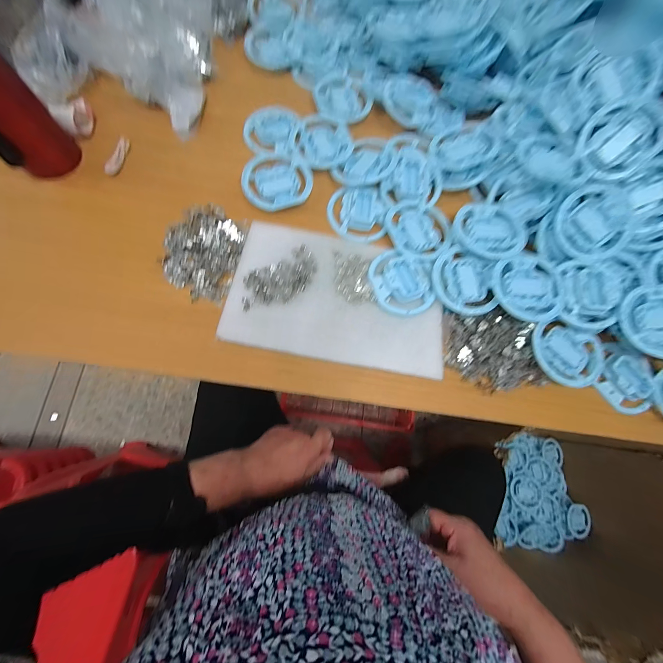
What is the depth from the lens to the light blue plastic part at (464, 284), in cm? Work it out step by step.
Edge pixels: (456, 245), (456, 313)
Real size across the view: about 10.1 cm
Apparent size = 313 - 245 = 68 px
Focal length: about 290 px
Depth = focal length * real size / apparent size = 290 * 10.1 / 68 = 43.1 cm
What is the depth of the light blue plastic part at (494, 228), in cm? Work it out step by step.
Edge pixels: (451, 231), (526, 231)
Real size across the view: about 11.5 cm
Apparent size = 526 - 451 = 75 px
Depth = focal length * real size / apparent size = 290 * 11.5 / 75 = 44.5 cm
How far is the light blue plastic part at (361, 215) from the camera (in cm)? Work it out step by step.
Edge pixels: (326, 208), (389, 208)
Real size across the view: about 9.8 cm
Apparent size = 389 - 326 = 63 px
Depth = focal length * real size / apparent size = 290 * 9.8 / 63 = 45.1 cm
